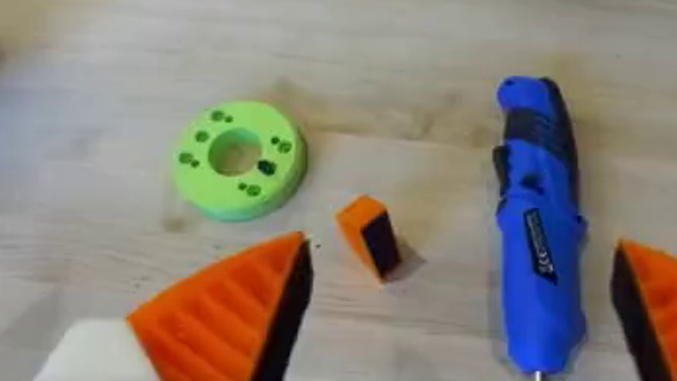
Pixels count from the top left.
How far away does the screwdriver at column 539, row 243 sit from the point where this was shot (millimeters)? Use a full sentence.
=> Looking through the camera, the screwdriver at column 539, row 243 is about 413 mm away.
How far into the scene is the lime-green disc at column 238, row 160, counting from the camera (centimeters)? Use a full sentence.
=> The camera is separated from the lime-green disc at column 238, row 160 by 53 cm.
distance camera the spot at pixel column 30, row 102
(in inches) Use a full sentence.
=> From where the picture was taken, the spot at pixel column 30, row 102 is about 23 in away.
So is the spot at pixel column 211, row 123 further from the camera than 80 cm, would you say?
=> no
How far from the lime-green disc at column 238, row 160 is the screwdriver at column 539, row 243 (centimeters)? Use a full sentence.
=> The real-world distance between the screwdriver at column 539, row 243 and the lime-green disc at column 238, row 160 is approximately 23 cm.
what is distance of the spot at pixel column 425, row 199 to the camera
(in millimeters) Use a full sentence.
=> The depth of the spot at pixel column 425, row 199 is 491 mm.
